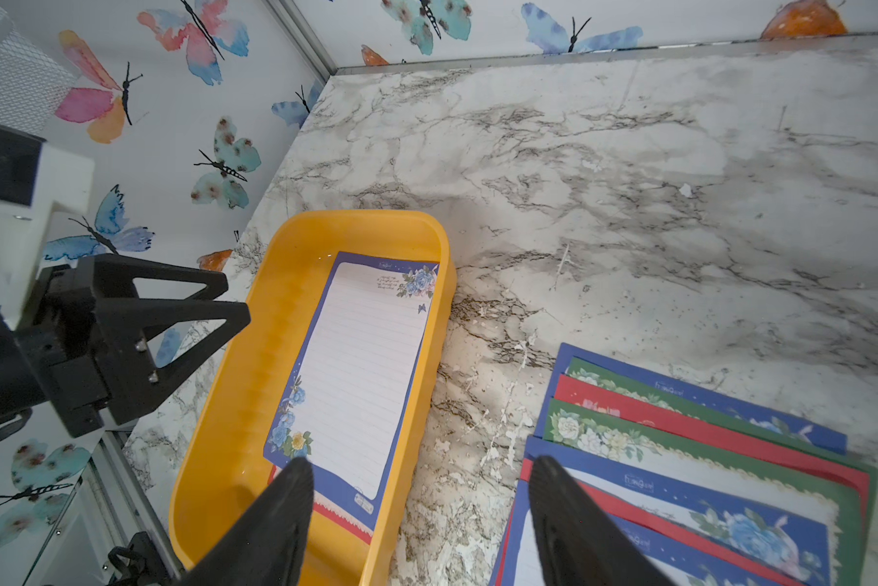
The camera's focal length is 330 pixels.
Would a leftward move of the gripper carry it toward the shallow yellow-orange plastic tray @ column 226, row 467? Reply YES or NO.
YES.

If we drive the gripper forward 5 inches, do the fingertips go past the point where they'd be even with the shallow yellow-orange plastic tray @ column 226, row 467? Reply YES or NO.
NO.

